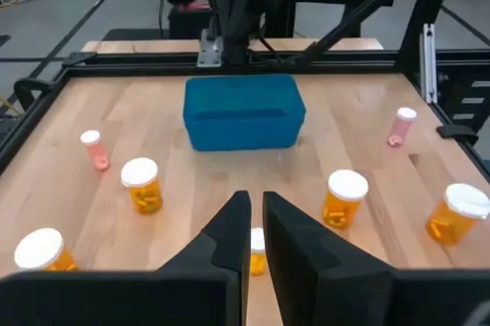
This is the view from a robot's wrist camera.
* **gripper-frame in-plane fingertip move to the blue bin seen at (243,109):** right by 1.3 centimeters / down by 5.7 centimeters
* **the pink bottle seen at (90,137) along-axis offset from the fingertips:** 33.1 centimeters
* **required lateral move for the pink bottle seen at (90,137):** left
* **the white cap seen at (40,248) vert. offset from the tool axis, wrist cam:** down by 14.5 centimeters
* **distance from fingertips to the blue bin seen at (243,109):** 41.6 centimeters
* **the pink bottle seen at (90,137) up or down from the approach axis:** down
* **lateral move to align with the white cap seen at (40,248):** left by 19.9 centimeters
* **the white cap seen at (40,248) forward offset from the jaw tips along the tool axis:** 16.9 centimeters
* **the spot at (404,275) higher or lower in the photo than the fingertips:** lower
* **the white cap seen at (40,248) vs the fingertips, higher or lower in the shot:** lower
